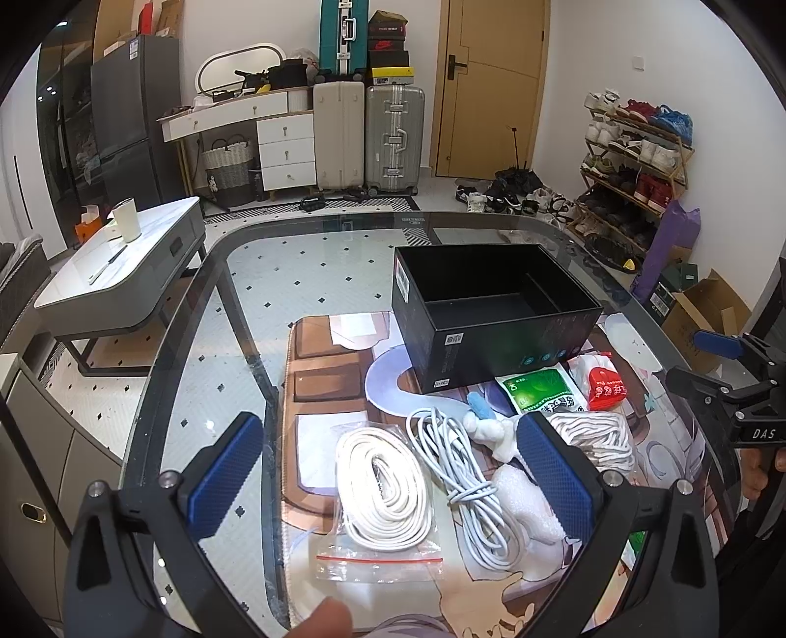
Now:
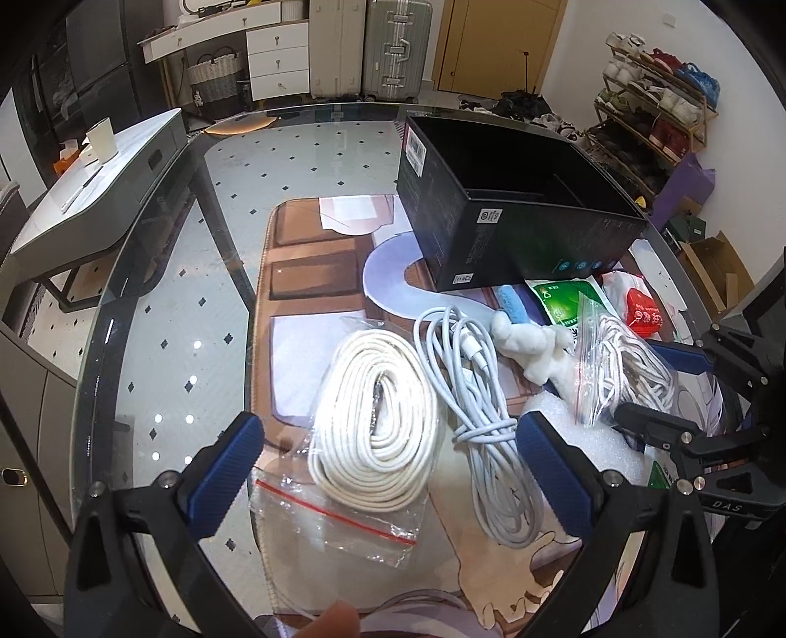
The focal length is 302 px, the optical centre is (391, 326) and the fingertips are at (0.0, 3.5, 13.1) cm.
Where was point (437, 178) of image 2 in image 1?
[417, 308]
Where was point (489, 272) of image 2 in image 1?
[465, 373]
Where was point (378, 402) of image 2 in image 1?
[379, 475]
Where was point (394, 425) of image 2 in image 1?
[395, 490]
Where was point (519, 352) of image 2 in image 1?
[485, 440]
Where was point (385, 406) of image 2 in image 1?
[384, 478]
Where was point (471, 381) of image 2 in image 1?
[454, 458]
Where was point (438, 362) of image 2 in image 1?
[428, 446]
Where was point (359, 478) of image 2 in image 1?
[376, 526]
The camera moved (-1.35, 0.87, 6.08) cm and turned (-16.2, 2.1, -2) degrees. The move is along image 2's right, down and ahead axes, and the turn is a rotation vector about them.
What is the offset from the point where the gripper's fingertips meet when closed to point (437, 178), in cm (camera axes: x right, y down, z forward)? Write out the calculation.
Match in image 1: (417, 308)
Lens distortion: too large to triangulate
Depth by eye ≈ 15.9 cm
Right of the camera ≈ 2.7 cm
Down from the camera ≈ -8.6 cm
From the fingertips = (right, down, depth) - fingertips = (2.7, -8.6, 15.9) - (0.0, 3.5, 13.1) = (2.7, -12.1, 2.8) cm
Would the fingertips close on that exact spot? no
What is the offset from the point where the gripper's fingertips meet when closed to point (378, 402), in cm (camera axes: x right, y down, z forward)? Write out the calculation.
Match in image 1: (379, 475)
Lens distortion: too large to triangulate
Depth by eye ≈ 13.6 cm
Right of the camera = (x - centre x) · depth / focal length = (378 - 391) · 13.6 / 302 = -0.6 cm
Down from the camera = (y - centre y) · depth / focal length = (402 - 326) · 13.6 / 302 = 3.4 cm
From the fingertips = (right, down, depth) - fingertips = (-0.6, 3.4, 13.6) - (0.0, 3.5, 13.1) = (-0.6, -0.1, 0.5) cm
Would the fingertips close on that exact spot? maybe
